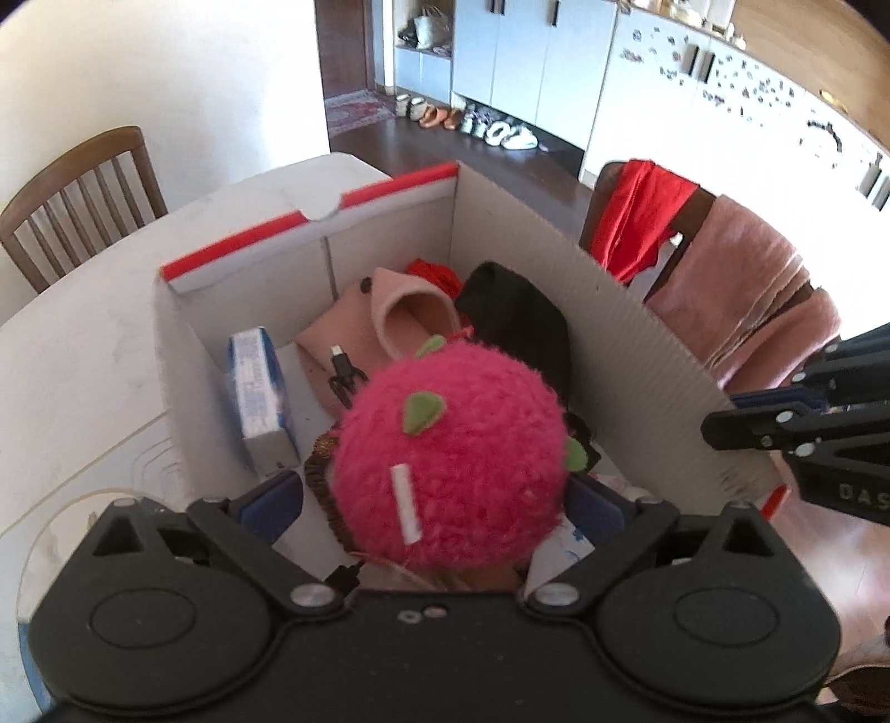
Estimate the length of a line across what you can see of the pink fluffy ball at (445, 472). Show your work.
Actual size ≈ 8.3 cm
Edge pixels: (402, 568), (501, 352)
Apparent size = √((501 − 402)² + (568 − 352)²) = 238 px
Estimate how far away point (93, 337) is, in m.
0.29
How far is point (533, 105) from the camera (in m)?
1.71
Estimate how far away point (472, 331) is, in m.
0.22
